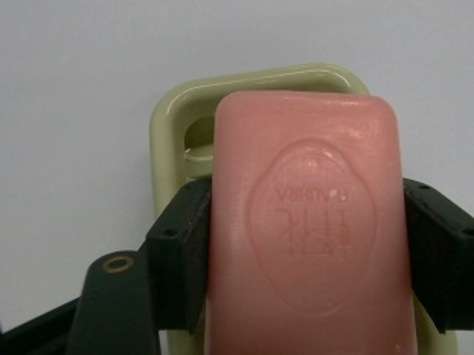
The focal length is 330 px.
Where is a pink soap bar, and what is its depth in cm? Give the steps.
Position in the image: (310, 305)
Opposite edges: (211, 228), (404, 228)
Size in the image = 404 − 211 = 193 px
Real size ≈ 4.8 cm
Depth = focal length × real size / size in the image = 330 × 4.8 / 193 = 8.2 cm
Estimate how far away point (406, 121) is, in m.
0.161
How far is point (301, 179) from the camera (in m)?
0.081
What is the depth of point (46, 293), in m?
0.130
